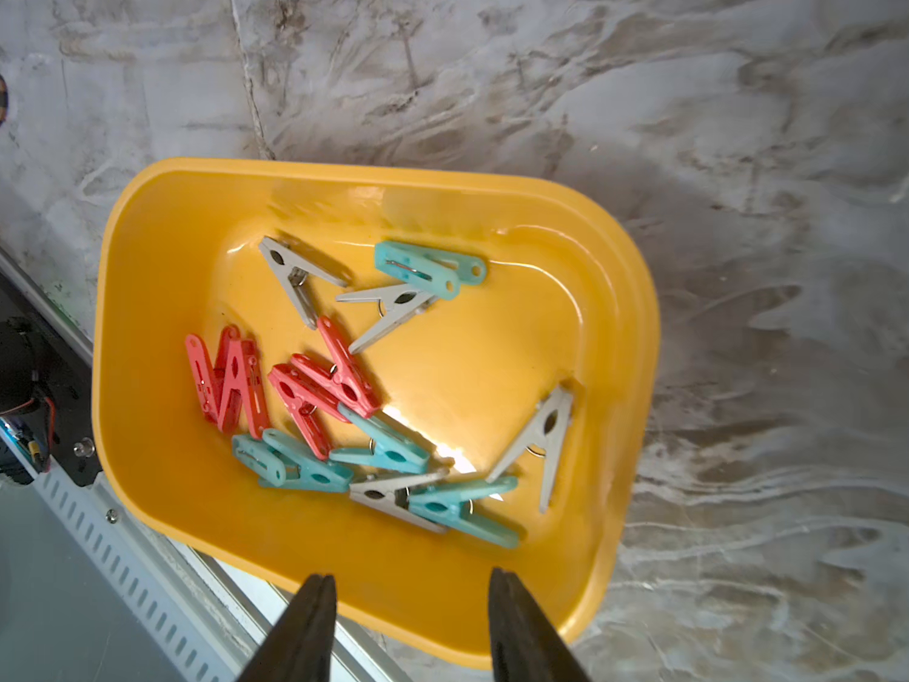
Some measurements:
A person stands opposite the camera, facing it. Is 'reach right from the red clothespin at (230, 385)' the right advice for getting the teal clothespin at (416, 264)? No
If this image were spun half a turn, would the gripper appear right of the red clothespin at (230, 385)? No
